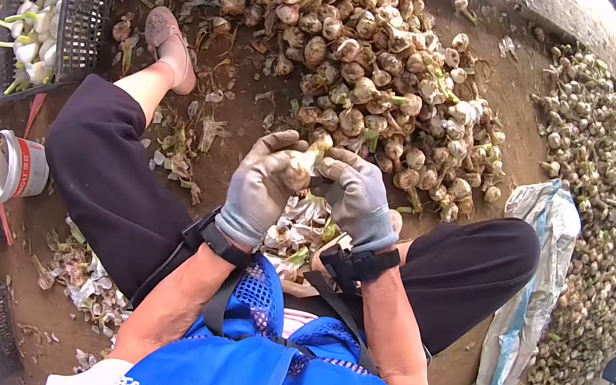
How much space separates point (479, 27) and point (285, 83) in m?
0.703

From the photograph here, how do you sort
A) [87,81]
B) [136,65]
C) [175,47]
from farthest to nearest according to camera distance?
1. [136,65]
2. [175,47]
3. [87,81]

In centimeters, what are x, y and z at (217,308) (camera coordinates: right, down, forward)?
(-9.9, 13.1, 27.9)

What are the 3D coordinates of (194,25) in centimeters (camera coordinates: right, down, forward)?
(-27.9, -41.8, 55.7)

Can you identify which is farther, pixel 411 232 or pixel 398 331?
pixel 411 232

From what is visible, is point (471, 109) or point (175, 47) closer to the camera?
point (175, 47)

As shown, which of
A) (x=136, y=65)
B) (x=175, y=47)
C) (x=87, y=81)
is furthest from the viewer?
(x=136, y=65)

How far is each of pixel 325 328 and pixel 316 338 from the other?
0.021m

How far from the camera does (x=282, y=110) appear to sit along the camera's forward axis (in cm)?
63.7

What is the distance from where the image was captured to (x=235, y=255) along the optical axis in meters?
0.334

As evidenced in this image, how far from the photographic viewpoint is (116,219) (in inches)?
10.19

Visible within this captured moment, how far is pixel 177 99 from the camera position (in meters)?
0.613

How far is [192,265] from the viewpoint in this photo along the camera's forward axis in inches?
11.75

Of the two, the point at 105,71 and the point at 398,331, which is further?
the point at 105,71

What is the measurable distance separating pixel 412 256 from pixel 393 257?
0.135 m

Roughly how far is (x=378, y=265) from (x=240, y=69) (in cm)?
54.5

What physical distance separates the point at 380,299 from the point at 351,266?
0.057m

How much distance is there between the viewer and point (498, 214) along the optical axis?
71.3cm

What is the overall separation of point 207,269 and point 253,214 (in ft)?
0.283

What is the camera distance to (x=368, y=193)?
1.027ft

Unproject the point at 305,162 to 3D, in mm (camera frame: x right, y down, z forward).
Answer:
(-3, -38, 340)

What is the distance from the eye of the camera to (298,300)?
1.385 feet

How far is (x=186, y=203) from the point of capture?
61.1 centimetres
